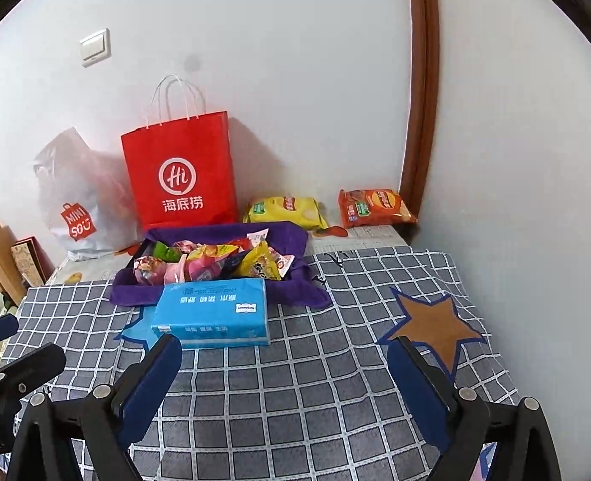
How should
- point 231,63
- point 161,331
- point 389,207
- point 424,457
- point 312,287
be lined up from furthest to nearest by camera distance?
point 389,207 → point 231,63 → point 312,287 → point 161,331 → point 424,457

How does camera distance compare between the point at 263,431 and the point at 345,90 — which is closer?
the point at 263,431

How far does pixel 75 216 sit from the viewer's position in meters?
0.446

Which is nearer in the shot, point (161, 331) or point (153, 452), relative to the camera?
point (153, 452)

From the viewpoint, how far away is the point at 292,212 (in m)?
0.600

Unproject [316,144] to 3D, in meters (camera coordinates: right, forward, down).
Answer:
(0.051, 0.615, -0.236)

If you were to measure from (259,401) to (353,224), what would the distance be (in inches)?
18.24

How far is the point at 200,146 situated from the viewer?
473 mm

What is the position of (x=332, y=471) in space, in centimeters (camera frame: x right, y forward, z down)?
(4.2, 18.7, 23.3)

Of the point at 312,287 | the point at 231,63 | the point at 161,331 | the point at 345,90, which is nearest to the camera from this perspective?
the point at 161,331

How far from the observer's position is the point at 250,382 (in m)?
0.285

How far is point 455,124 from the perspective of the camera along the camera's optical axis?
46.9 cm

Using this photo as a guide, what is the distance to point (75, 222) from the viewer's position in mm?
455

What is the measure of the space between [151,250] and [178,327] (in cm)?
29.3

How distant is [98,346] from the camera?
0.302 metres

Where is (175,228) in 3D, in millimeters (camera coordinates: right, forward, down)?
(-269, 547, -32)

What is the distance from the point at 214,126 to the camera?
454 mm

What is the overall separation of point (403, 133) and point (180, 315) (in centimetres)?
65.9

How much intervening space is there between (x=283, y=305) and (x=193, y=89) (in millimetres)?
503

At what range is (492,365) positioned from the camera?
0.278 meters

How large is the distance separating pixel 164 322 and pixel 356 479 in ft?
0.973

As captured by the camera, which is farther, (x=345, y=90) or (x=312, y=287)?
(x=345, y=90)

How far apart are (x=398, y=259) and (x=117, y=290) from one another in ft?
1.758
